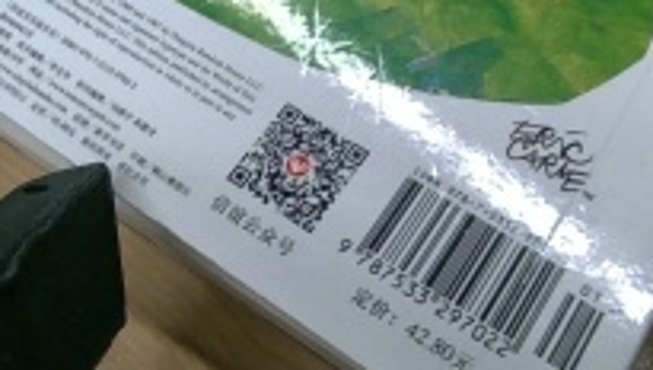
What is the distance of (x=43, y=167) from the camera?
0.126 metres

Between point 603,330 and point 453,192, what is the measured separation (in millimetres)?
24

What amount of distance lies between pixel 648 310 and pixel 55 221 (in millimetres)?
68

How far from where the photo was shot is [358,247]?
0.086 m

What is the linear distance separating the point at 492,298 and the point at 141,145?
56mm

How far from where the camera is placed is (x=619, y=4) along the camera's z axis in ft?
0.311

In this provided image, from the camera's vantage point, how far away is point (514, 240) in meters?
0.084

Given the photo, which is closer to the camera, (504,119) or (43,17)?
(504,119)

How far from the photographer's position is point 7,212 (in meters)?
0.078

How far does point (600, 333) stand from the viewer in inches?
3.15

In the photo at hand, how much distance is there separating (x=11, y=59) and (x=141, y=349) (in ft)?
0.167

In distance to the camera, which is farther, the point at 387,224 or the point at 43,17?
the point at 43,17

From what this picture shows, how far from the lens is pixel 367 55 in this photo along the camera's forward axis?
9.5 cm

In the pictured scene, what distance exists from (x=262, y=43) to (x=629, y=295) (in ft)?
0.191

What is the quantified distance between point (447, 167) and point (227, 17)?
0.142 ft

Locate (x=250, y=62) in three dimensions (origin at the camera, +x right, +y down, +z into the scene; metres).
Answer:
(-0.011, -0.018, 0.099)

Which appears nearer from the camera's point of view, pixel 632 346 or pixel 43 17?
pixel 632 346

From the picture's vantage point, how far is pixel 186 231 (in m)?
0.099

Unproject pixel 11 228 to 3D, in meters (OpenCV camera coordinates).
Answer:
(-0.033, 0.005, 0.074)

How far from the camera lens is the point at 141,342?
10.9 cm

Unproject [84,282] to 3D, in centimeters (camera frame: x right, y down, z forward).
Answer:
(-2.8, 1.1, 8.2)
